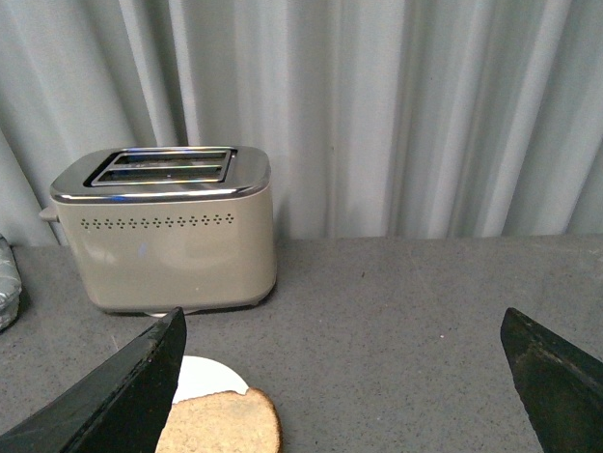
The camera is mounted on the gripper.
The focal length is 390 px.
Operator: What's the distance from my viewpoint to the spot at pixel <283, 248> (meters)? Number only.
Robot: 0.655
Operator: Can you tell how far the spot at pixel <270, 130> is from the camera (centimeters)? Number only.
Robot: 62.0
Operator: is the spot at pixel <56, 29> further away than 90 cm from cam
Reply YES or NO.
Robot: NO
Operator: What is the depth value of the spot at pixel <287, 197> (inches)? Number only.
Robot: 25.7
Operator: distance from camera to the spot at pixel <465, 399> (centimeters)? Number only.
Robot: 39.5
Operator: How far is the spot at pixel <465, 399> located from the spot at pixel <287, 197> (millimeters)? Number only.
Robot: 397
